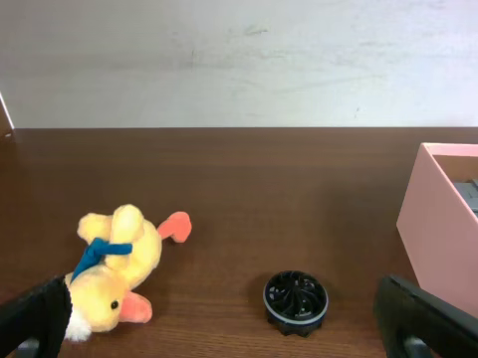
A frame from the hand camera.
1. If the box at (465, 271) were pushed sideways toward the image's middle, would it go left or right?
Left
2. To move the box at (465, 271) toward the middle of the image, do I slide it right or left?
Left
